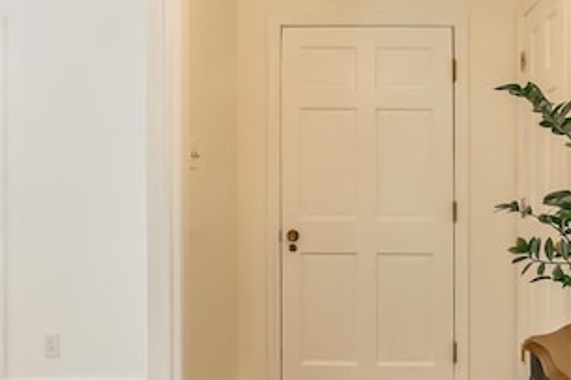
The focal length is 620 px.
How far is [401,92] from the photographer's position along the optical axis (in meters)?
3.37

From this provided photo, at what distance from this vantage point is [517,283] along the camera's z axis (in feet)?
10.6

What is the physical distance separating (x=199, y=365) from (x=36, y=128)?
1775 millimetres

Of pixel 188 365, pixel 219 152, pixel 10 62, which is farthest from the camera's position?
pixel 10 62

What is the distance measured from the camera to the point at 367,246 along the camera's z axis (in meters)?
3.35

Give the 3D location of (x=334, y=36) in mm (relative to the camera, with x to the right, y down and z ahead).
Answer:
(263, -813, 3402)

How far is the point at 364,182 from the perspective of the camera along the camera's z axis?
11.1 feet

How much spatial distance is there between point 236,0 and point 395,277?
171 centimetres

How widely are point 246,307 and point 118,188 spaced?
0.96 m

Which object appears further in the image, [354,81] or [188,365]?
[354,81]

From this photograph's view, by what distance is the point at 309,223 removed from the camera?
3380 mm

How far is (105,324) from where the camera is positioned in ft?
11.3

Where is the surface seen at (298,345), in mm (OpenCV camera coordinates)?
(73, 856, 3355)

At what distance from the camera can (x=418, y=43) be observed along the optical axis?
11.1 feet

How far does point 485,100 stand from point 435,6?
0.56 meters

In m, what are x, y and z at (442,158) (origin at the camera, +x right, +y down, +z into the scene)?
(0.85, -0.16, 3.35)

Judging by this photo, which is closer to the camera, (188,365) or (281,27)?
(188,365)

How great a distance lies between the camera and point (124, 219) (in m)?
3.46

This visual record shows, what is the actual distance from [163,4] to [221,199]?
1031 mm

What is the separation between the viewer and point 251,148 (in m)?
3.40

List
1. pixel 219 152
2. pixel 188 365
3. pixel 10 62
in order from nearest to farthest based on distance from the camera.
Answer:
1. pixel 188 365
2. pixel 219 152
3. pixel 10 62

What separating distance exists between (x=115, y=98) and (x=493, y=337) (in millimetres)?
2447
